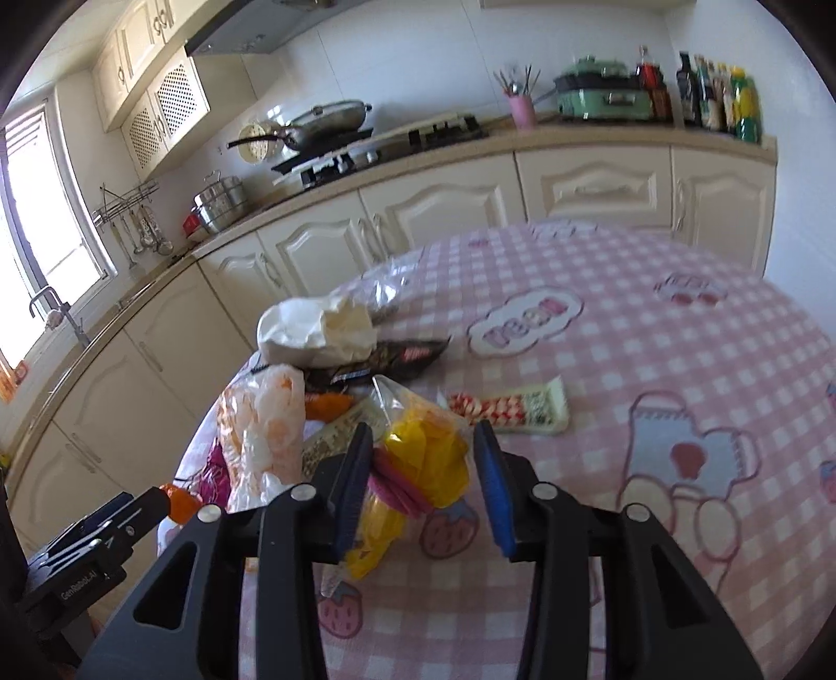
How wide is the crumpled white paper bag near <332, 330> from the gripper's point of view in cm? 4.8
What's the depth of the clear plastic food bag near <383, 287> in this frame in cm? 33.7
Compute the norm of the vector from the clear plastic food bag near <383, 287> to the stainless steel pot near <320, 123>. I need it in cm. 88.5
